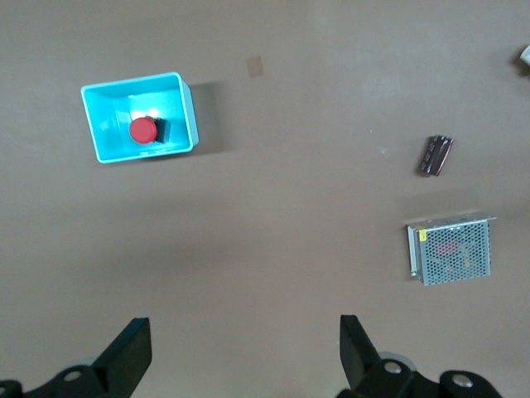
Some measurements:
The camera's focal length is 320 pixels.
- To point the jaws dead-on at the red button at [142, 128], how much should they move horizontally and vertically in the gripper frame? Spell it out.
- Left seven inches, up six inches.
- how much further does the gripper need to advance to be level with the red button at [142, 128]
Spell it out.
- Twelve inches.
